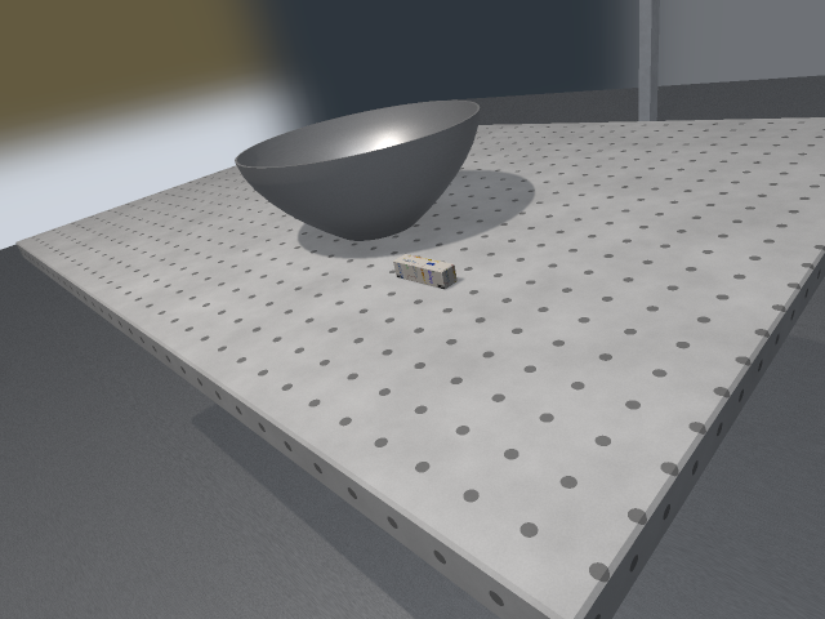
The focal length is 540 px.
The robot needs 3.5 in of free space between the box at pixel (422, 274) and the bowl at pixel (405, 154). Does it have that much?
No.

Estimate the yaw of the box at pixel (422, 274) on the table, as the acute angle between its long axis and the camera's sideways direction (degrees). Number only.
45

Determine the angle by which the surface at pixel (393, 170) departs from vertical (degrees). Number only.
24

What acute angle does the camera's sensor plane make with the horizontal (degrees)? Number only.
62

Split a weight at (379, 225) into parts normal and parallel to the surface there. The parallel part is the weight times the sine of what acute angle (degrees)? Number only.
42

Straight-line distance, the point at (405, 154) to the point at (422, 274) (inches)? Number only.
4.0

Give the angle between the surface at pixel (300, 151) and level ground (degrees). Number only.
65

